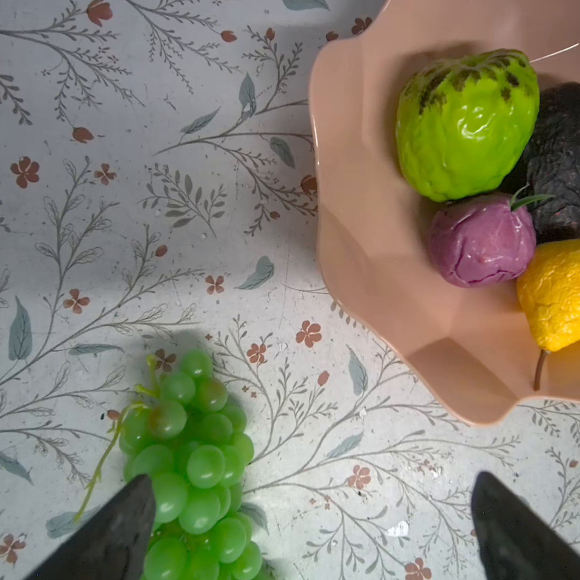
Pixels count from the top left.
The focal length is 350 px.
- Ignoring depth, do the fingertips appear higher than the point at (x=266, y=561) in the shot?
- yes
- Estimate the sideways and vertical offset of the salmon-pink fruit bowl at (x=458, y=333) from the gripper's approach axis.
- 9.3 cm to the right; 3.3 cm down
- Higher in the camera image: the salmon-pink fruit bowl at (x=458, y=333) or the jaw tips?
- the salmon-pink fruit bowl at (x=458, y=333)
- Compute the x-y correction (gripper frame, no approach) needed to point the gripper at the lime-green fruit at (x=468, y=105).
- 7.6 cm to the right; 8.7 cm up
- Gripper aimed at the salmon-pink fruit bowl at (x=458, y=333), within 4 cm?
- no
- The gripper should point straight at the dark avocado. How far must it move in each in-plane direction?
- 14.3 cm to the right; 5.8 cm up
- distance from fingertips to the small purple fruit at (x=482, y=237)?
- 15.6 cm
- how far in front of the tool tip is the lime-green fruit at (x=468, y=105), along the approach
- 12.6 cm
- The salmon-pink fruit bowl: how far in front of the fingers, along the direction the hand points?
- 12.3 cm
